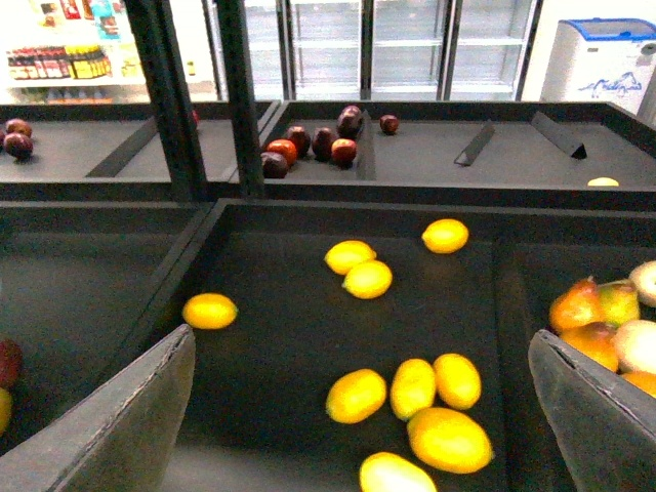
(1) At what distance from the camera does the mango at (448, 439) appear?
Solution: ~450 millimeters
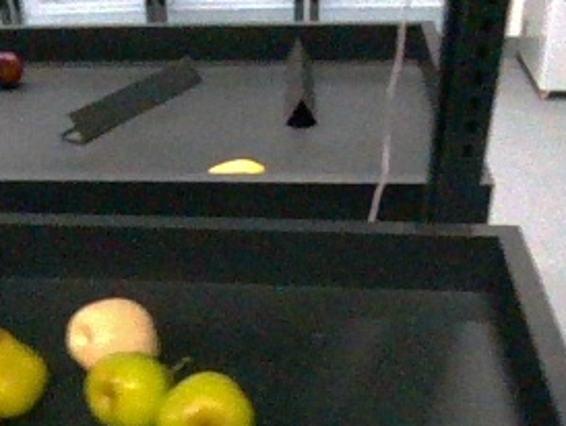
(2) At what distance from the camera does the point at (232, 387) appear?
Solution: ~676 millimeters
